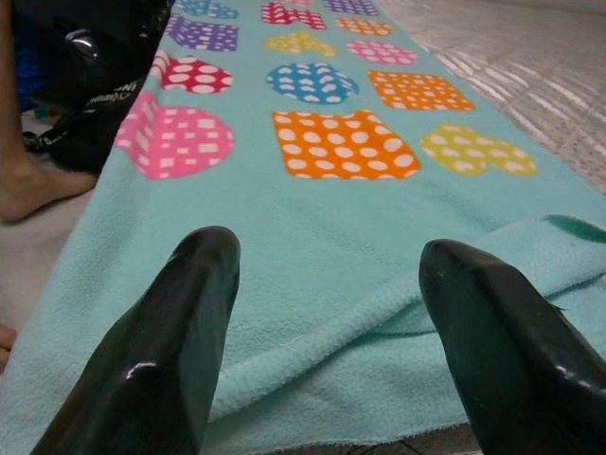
Judging by eye, point (183,335) is 61 mm from the camera.
Ranking point (336,14) and the blanket at pixel (322,313) by depth, the farther comes out as point (336,14).
From where the picture was taken, point (398,168) is about 389 mm away.
Relative to the camera, point (207,176) sits at a depth of 338 mm.
Along the camera's viewing axis, point (327,136) is 426 mm out.
Of point (124,245) and point (225,74), the one nearer the lens is point (124,245).
Measured point to point, the blanket at pixel (322,313) and point (207,176) are 171 mm apart.
